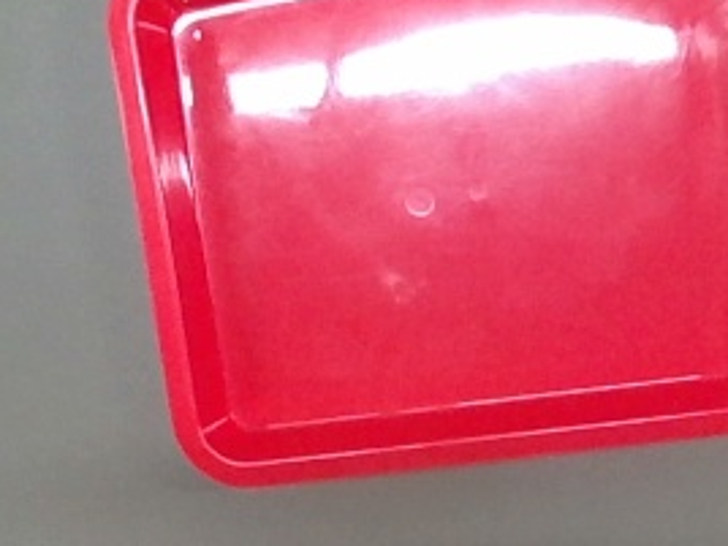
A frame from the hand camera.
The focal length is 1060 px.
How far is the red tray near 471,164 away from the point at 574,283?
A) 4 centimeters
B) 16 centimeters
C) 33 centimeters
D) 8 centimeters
D
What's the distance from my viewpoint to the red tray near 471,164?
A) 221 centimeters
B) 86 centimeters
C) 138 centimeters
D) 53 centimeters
D
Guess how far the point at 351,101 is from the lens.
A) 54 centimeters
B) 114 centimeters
A
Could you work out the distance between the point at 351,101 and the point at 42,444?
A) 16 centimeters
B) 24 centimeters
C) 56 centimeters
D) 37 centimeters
B
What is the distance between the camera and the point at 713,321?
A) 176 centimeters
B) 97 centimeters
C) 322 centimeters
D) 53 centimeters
D
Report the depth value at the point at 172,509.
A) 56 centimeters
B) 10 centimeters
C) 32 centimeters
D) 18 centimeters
A
